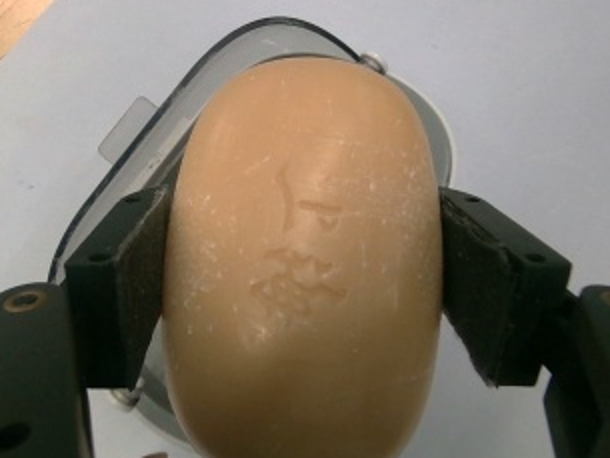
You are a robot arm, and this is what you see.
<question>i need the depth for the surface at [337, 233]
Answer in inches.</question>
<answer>3.0 inches</answer>
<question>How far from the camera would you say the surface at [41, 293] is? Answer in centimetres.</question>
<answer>7.1 centimetres</answer>
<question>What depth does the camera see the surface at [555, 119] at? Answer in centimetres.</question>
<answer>18.2 centimetres</answer>
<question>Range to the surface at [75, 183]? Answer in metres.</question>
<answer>0.180 metres</answer>
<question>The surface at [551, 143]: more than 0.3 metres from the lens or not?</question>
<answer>No</answer>
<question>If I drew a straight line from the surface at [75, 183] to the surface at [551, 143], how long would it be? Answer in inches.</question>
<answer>7.8 inches</answer>
